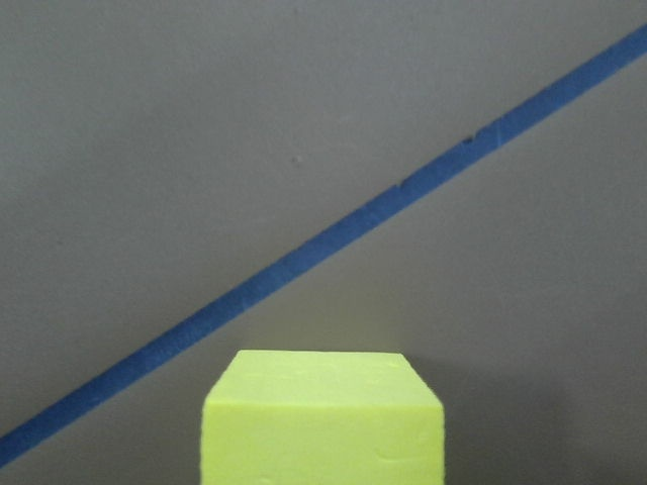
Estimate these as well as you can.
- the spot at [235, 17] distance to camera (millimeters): 180
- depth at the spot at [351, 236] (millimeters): 180
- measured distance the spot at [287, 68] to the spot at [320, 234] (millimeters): 65
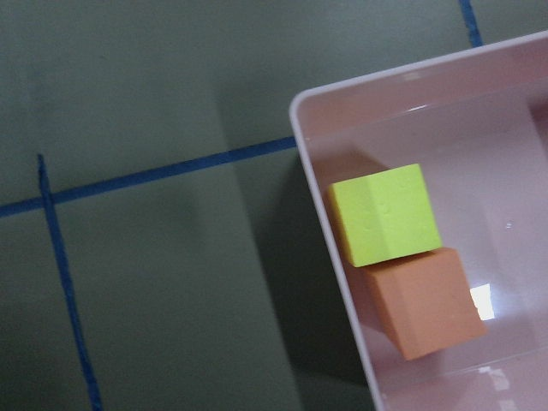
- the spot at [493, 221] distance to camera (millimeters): 340
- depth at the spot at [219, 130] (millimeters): 350
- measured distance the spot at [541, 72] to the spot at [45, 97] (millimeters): 426
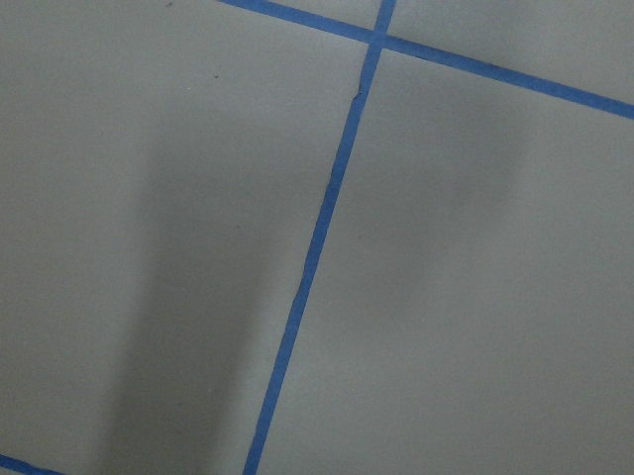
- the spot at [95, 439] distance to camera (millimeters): 360
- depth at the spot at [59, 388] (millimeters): 359
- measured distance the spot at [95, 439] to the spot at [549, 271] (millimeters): 374
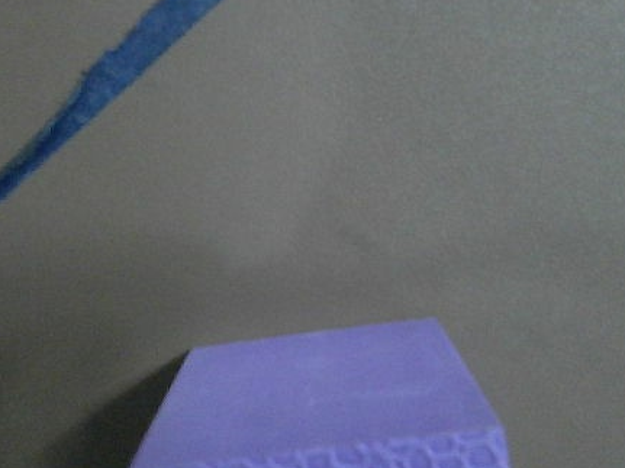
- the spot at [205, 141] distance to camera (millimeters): 159
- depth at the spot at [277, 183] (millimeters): 161
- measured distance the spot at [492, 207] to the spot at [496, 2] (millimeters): 47
